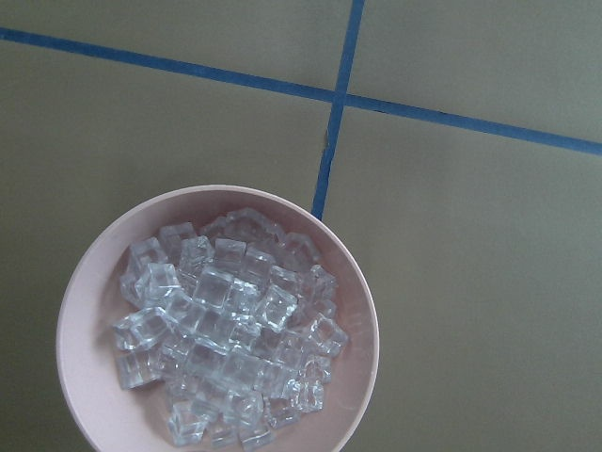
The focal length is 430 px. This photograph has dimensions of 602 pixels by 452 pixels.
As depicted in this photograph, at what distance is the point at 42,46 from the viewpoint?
0.37 m

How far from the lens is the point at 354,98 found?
14.61 inches

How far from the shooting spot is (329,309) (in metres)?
0.33

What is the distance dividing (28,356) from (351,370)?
10.69 inches

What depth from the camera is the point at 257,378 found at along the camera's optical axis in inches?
12.45

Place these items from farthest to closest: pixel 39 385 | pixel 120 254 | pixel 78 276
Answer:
pixel 39 385, pixel 120 254, pixel 78 276

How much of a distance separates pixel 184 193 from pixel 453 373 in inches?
10.59

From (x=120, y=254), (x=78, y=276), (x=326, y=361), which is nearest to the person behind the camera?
(x=78, y=276)

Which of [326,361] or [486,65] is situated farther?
[486,65]

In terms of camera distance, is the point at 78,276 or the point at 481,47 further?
the point at 481,47

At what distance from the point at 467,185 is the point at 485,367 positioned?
156mm

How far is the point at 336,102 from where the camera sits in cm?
37.1

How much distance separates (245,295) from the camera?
30.8 cm

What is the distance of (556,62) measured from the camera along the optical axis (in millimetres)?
374

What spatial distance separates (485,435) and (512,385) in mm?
48

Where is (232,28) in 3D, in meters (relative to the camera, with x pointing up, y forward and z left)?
(0.167, 0.370, 0.059)

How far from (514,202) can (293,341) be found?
22.2cm

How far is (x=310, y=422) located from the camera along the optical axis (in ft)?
1.03

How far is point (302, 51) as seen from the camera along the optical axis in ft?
1.22

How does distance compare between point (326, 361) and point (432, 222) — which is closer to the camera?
point (326, 361)

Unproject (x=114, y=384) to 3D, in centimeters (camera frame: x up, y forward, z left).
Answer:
(-11.5, 31.1, 13.5)

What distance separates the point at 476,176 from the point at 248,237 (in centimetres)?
20.2

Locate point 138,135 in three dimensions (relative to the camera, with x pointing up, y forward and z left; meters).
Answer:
(0.076, 0.368, 0.138)
